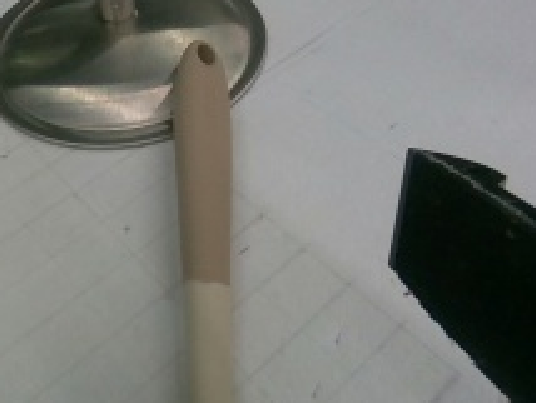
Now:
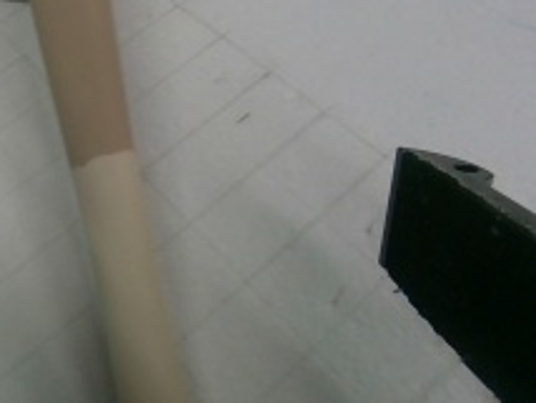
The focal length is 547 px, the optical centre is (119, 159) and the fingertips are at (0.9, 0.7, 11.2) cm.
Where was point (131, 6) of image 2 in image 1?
[156, 156]
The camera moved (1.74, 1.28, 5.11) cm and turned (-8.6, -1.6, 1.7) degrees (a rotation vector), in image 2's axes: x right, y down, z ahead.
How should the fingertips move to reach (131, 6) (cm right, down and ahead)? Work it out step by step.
Same point in image 1: (156, 156)
Lens distortion: small
Without the rotation = (156, 156) rotated by (8.6, 1.6, -1.7) degrees = (171, 72)
Disparity in y = 72 - 6 = 66 px
Pixels from centre = 72 - 159 = -87 px
Depth = (focal length * move down - pixels from centre * move ahead) / disparity = (547 * 1.28 - (-87) * 5.11) / 66 = (700.16 - (-444.57)) / 66 = 1144.73 / 66 = 17.3 cm
Right of the camera = (x - centre x) * depth / focal length = (131 - 119) * 17.3 / 547 = 0.4 cm
Down from the camera = (y - centre y) * depth / focal length = (6 - 159) * 17.3 / 547 = -4.8 cm
Offset = (right, down, depth) - fingertips = (0.4, -4.8, 17.3) - (0.9, 0.7, 11.2) = (-0.5, -5.5, 6.1) cm
Between the fingers? no
